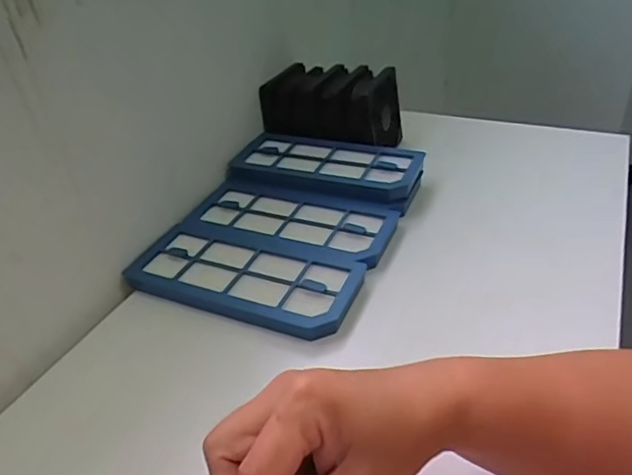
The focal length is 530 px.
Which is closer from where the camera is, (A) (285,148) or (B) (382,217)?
(B) (382,217)

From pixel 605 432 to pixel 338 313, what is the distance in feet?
0.668

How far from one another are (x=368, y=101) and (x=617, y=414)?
0.420 meters

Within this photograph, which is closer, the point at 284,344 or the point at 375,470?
the point at 375,470

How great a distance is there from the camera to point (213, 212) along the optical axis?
0.563 metres

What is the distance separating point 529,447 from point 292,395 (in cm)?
12.4

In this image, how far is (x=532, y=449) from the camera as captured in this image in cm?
25.7

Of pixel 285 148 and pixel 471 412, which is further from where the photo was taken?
pixel 285 148

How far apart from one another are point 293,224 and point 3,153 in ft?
0.843

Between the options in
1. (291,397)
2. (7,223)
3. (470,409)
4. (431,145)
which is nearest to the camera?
(291,397)

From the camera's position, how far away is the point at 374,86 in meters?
0.612

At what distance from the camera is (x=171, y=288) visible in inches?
18.30

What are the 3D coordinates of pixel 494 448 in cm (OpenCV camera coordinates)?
(8.7, 10.2, 25.5)

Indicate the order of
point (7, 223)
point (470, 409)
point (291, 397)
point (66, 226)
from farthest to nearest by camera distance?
point (66, 226)
point (7, 223)
point (470, 409)
point (291, 397)

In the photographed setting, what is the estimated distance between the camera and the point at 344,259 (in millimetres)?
476

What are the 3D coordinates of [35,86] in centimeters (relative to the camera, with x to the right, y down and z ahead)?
(-20.0, -10.7, 37.6)

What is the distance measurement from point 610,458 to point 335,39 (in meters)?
0.634

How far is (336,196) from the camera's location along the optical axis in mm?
551

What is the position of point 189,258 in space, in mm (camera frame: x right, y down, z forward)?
(-119, 19, 495)

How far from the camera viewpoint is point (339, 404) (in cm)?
22.2

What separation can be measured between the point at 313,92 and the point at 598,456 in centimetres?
46.3

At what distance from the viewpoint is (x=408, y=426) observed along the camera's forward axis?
233 millimetres

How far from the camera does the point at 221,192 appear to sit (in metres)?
0.596
